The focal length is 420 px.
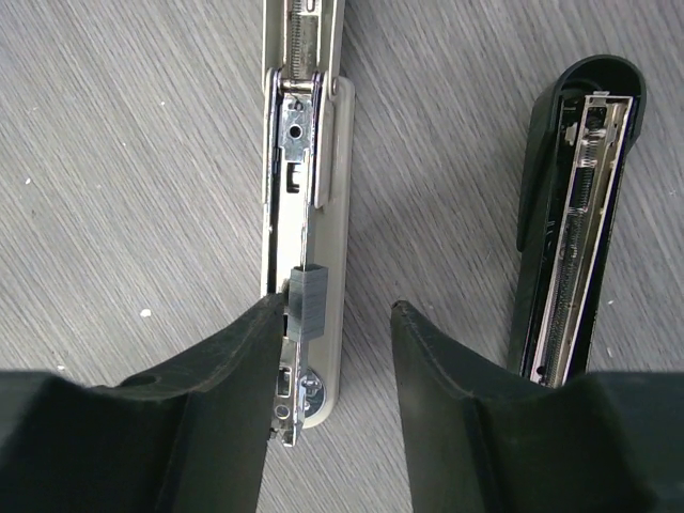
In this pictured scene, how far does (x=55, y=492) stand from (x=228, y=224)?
15.1 centimetres

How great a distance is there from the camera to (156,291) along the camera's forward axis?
195 millimetres

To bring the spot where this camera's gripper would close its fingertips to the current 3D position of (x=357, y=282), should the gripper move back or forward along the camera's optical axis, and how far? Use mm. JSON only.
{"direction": "forward", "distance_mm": 30}

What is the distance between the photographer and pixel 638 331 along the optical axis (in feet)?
0.546

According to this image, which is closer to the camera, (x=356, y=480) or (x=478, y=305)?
(x=478, y=305)

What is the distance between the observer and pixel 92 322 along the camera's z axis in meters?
0.205

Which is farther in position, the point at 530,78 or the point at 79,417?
the point at 530,78

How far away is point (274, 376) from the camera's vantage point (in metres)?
0.126

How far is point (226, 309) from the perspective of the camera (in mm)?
192

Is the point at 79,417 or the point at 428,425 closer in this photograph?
the point at 79,417

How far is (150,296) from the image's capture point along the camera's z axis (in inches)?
7.73

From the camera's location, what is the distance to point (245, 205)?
178 millimetres

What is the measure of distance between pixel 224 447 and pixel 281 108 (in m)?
0.109

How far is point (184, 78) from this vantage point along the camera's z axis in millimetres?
169

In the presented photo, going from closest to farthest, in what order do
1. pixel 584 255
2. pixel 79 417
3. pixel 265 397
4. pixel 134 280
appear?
1. pixel 79 417
2. pixel 265 397
3. pixel 584 255
4. pixel 134 280

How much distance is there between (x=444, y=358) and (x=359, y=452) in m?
0.132

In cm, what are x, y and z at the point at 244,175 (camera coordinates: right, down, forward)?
(-4.2, -3.4, 17.5)

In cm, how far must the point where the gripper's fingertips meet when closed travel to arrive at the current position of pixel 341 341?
4.0

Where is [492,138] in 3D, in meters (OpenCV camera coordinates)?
(0.056, -0.044, 0.157)

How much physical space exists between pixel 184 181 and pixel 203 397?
5.36 inches

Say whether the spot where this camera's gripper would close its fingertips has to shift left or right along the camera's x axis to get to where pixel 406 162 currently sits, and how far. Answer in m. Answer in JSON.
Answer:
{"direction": "right", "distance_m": 0.027}

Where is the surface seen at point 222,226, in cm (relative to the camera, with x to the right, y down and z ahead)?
(-5.3, -1.3, 18.2)

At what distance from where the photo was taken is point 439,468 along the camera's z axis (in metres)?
0.074

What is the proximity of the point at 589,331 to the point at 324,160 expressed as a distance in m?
0.110

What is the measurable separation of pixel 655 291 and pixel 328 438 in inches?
6.06

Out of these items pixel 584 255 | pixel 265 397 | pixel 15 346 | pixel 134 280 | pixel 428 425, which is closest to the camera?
pixel 428 425

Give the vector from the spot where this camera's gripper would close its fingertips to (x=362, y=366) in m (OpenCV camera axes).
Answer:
(0.011, 0.031, 0.039)
